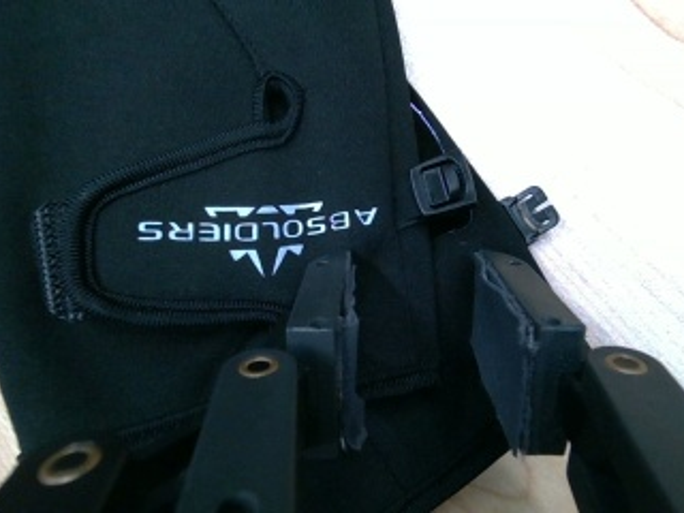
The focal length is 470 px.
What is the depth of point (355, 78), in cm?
10.8
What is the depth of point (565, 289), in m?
0.115
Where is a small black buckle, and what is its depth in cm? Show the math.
Location: (441, 176)
Edge pixels: (416, 192), (471, 176)
Apparent span = sqrt((471 - 416)^2 + (192 - 176)^2) = 57 px
Physical span: about 1.2 cm
Depth = focal length * physical span / apparent span = 470 * 1.2 / 57 = 9.9 cm
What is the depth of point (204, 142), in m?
0.102
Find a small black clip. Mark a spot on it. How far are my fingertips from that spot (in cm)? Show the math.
Where the fingertips would meet: at (410, 283), depth: about 11.2 cm
Small black clip: at (535, 219), depth: about 11.8 cm
Forward = object depth - fingertip depth = 11.8 - 11.2 = 0.6 cm
Right of the fingertips: about 3.2 cm
Down from the fingertips: about -1.6 cm
Total distance = sqrt(forward^2 + right^2 + down^2) = sqrt(0.6^2 + 3.2^2 + (-1.6)^2) = 3.6 cm
